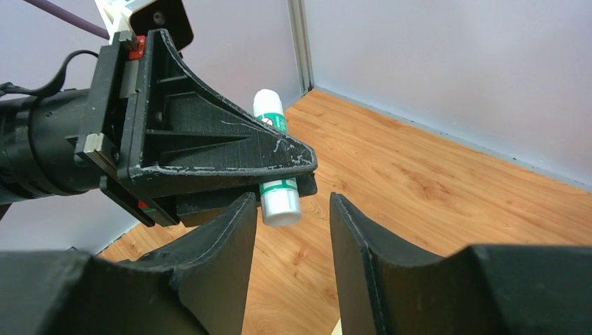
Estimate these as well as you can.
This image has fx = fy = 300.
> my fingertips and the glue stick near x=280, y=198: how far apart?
roughly 4 mm
